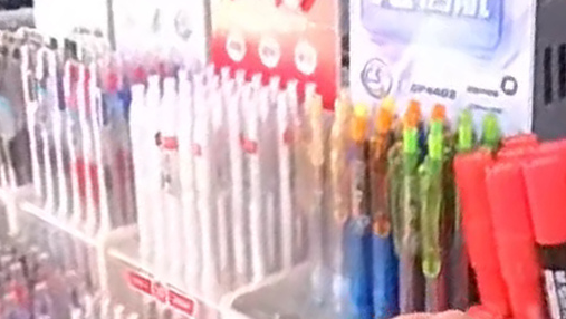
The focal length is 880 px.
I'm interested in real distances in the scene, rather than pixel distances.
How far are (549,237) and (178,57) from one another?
0.305m

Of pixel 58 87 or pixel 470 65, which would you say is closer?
pixel 470 65

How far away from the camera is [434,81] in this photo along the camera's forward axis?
0.409m

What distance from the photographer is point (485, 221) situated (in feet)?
1.118

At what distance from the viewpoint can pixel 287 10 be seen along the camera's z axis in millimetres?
481

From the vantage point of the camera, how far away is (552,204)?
32.1 centimetres

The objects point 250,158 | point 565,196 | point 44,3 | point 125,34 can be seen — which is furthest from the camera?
point 44,3

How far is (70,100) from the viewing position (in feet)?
1.830

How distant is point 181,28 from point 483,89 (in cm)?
24.0

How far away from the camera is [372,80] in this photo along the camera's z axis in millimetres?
438

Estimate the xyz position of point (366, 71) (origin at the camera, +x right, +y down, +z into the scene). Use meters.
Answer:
(0.042, -0.044, 0.440)

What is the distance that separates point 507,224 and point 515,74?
72 millimetres

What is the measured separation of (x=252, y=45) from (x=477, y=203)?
21.1 centimetres

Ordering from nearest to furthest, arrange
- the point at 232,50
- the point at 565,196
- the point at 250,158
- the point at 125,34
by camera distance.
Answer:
the point at 565,196 < the point at 250,158 < the point at 232,50 < the point at 125,34

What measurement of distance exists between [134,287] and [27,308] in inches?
2.37

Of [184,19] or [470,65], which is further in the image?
[184,19]

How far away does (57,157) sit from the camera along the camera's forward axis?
58.5 centimetres

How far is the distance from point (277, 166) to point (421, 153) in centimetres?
11.8

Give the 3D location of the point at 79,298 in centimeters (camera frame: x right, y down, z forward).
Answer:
(-11.7, 8.0, 54.6)

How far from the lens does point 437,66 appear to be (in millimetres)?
406

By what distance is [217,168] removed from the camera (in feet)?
1.478

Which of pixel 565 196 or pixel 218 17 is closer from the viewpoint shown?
pixel 565 196

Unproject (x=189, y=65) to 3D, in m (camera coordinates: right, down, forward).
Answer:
(-0.058, -0.059, 0.561)
